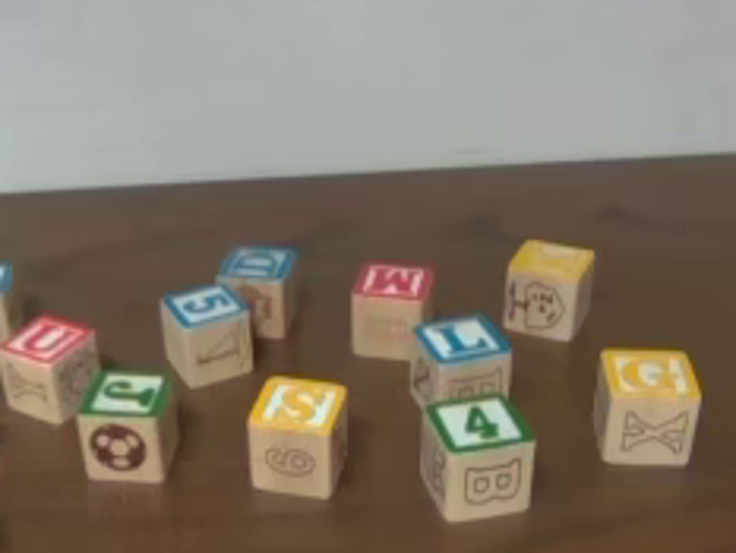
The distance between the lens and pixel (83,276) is 0.514m.
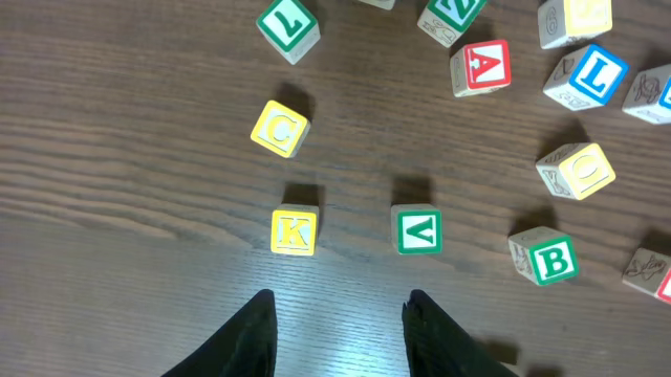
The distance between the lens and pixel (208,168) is 0.261m.
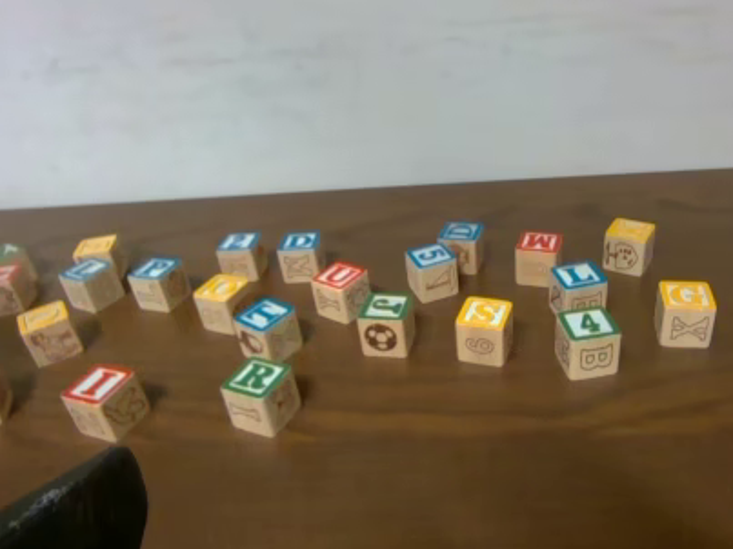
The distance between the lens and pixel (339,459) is 0.317m.
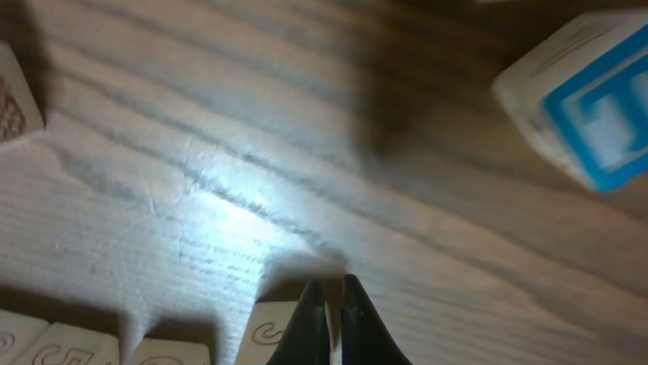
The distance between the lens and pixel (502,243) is 0.131m.
